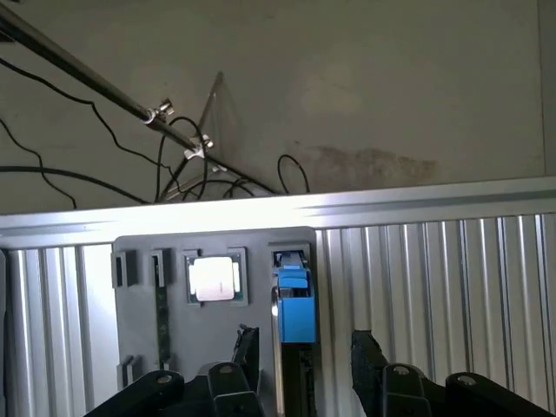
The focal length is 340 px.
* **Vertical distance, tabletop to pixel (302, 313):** 159 millimetres
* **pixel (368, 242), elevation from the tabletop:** 0 millimetres
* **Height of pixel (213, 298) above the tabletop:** 21 millimetres
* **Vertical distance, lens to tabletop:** 354 millimetres
